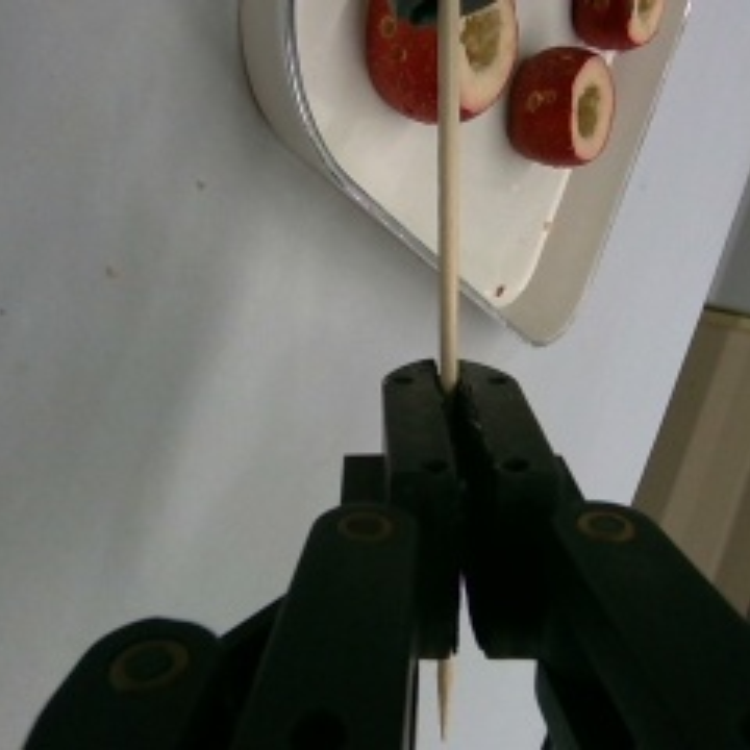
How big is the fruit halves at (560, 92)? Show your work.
Real size ~ 2.9 cm
Edge pixels: (560, 48), (560, 167)
Size in the image = 167 - 48 = 119 px
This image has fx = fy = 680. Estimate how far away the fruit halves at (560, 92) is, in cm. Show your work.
Depth = focal length * real size / size in the image = 680 * 2.9 / 119 = 16.6 cm
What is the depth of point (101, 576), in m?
0.121
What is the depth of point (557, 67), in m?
0.169
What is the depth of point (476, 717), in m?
0.307
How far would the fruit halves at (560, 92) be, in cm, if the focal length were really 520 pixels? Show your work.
Depth = focal length * real size / size in the image = 520 * 2.9 / 119 = 12.7 cm
